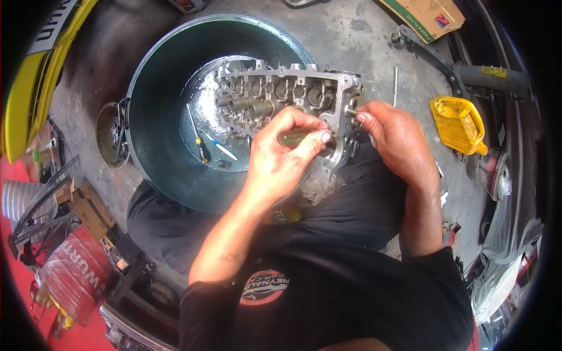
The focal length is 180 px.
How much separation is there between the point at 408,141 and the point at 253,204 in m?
0.206

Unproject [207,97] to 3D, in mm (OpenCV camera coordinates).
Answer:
(-245, -312, 589)

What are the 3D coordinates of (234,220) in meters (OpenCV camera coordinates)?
(-0.052, 0.052, 0.236)

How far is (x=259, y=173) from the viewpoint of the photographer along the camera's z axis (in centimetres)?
20.5

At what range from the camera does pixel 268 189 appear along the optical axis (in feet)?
0.688

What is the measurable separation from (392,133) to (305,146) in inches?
4.32

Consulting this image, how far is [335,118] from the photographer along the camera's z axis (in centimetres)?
23.8

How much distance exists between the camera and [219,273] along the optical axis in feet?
0.857

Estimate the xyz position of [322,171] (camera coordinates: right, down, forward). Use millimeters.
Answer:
(83, -16, 292)

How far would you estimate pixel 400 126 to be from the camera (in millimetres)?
168

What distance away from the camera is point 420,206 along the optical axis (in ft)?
0.611

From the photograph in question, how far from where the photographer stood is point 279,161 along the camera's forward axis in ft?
0.649

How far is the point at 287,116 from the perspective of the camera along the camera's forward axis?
0.629ft

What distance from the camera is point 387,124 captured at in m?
0.180

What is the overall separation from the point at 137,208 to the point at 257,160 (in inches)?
14.19
